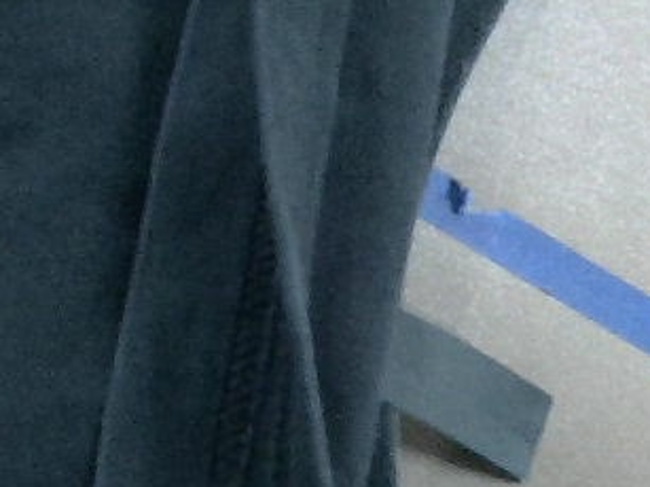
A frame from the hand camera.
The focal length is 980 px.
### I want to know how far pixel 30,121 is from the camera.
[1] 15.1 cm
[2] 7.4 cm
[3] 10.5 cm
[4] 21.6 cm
1

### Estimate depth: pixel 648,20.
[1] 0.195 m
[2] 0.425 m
1

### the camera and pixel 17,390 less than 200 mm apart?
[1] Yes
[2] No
1

